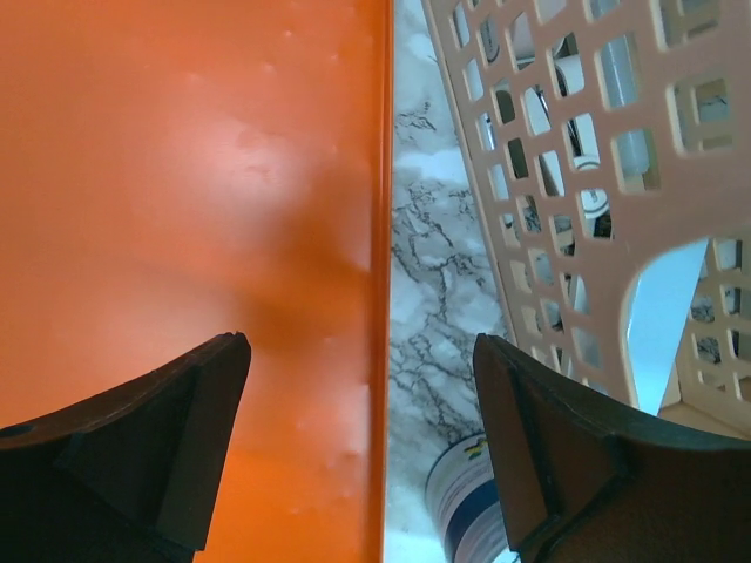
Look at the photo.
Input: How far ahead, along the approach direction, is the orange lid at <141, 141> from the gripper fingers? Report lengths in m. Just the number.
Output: 0.086
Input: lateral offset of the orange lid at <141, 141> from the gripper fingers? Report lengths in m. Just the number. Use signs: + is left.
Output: 0.092
